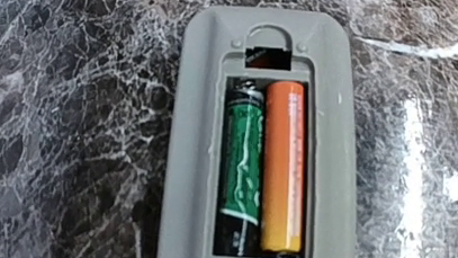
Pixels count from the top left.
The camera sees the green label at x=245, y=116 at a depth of 9.5cm.
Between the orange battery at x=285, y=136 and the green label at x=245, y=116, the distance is 1.1cm.
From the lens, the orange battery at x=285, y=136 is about 9.3cm away.
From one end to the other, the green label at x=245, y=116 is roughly 2.9cm.
